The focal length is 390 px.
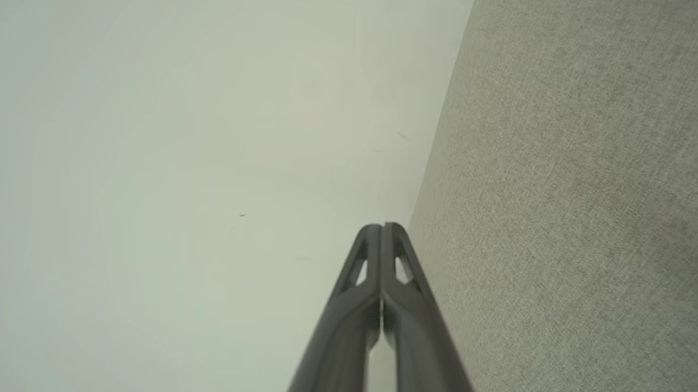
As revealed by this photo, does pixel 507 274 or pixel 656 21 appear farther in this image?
pixel 507 274

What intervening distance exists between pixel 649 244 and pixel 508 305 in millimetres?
108

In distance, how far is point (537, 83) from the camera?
0.24 metres

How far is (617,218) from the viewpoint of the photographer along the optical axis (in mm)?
158

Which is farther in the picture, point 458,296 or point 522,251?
point 458,296

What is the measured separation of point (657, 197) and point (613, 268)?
0.120ft

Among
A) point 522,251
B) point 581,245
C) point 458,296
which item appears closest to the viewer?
point 581,245

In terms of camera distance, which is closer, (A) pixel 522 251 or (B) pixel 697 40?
(B) pixel 697 40

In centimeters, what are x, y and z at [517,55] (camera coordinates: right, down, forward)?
(12.6, -10.6, 28.2)

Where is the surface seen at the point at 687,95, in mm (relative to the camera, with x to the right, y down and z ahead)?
(131, -40, 135)

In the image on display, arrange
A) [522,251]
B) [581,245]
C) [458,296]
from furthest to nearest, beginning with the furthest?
[458,296] → [522,251] → [581,245]

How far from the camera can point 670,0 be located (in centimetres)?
14.9

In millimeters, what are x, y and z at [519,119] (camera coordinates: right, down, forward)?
(120, -55, 262)

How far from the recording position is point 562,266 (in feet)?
0.62

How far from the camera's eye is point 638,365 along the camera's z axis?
137mm

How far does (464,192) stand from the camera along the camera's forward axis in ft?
1.11

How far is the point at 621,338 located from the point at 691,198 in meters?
0.07

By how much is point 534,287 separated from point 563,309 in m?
0.03

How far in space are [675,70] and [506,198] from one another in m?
0.13

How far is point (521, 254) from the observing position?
0.752ft

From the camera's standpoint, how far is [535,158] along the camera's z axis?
233 mm

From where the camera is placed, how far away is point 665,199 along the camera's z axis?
0.14 metres
